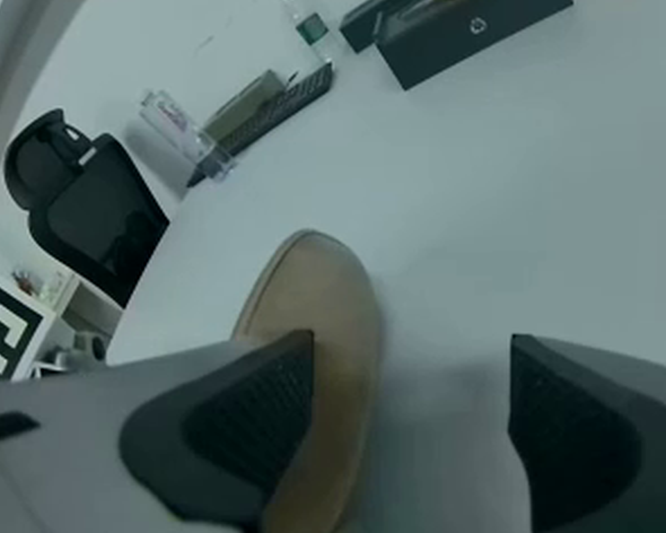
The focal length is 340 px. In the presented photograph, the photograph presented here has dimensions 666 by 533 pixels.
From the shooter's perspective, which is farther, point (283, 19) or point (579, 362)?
point (283, 19)

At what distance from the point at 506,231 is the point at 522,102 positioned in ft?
0.436

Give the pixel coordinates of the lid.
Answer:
(342, 348)

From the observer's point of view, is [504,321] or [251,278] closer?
[504,321]

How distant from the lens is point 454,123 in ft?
0.923

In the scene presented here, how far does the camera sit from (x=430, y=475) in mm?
159

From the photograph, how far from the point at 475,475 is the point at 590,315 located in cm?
9.2

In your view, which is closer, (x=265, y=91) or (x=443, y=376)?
(x=443, y=376)

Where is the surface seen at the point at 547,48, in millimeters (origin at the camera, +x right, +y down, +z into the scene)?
(206, -208, 241)

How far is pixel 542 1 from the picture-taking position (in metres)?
0.250

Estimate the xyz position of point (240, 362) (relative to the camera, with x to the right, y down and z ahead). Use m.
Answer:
(-0.022, 0.023, 0.085)

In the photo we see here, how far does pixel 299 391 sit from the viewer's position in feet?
0.346

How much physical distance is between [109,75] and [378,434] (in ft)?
3.857

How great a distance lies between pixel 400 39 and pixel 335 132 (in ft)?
0.525

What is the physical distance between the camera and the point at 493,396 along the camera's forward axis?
15.6 centimetres

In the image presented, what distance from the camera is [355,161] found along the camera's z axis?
0.367 m

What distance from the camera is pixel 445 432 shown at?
0.164m

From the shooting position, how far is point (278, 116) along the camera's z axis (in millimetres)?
649
